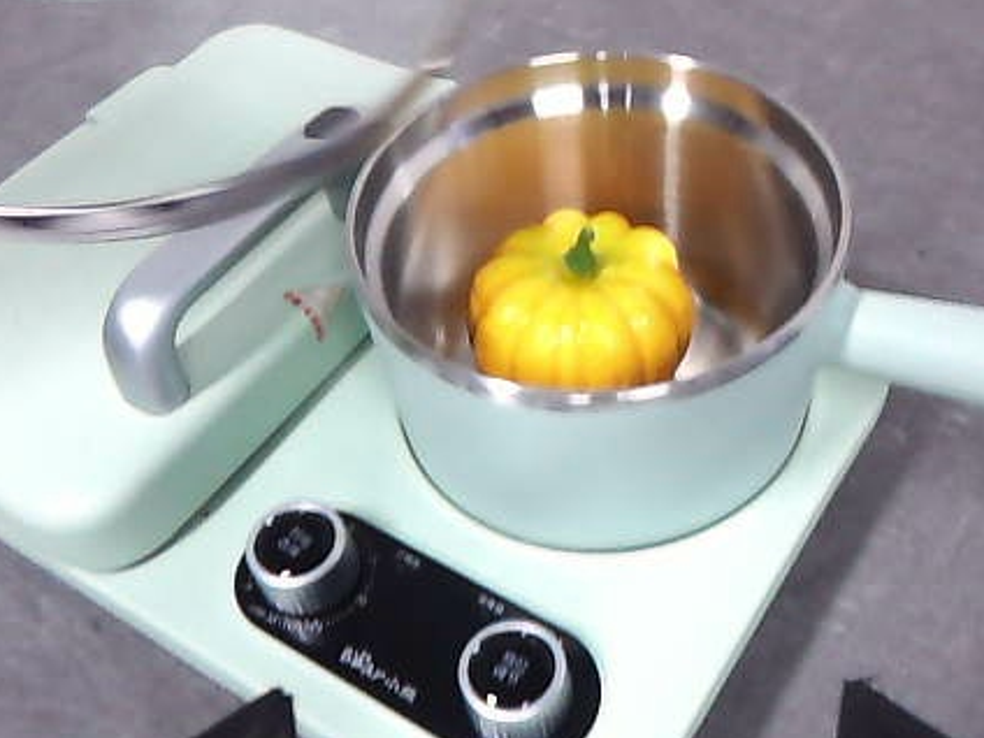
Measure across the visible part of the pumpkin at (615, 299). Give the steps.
Physical size ≈ 7.9 cm
Edge pixels: (469, 299), (697, 299)
Size in the image = 697 − 469 = 228 px
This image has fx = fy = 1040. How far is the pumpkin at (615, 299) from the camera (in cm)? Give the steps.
Depth = focal length × physical size ÷ size in the image = 1040 × 7.9 ÷ 228 = 36.0 cm
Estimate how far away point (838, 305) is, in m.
0.32
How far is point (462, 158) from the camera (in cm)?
36.6
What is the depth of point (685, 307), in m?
0.36
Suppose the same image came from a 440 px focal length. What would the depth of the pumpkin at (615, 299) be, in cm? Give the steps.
Depth = focal length × physical size ÷ size in the image = 440 × 7.9 ÷ 228 = 15.2 cm
